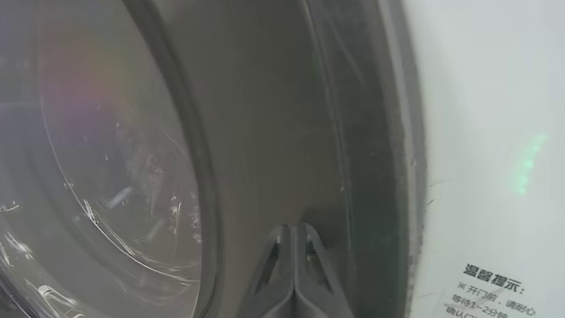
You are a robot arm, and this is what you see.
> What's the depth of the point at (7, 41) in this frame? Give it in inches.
8.8 inches
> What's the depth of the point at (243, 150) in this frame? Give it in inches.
4.7 inches
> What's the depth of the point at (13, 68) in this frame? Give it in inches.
9.4 inches
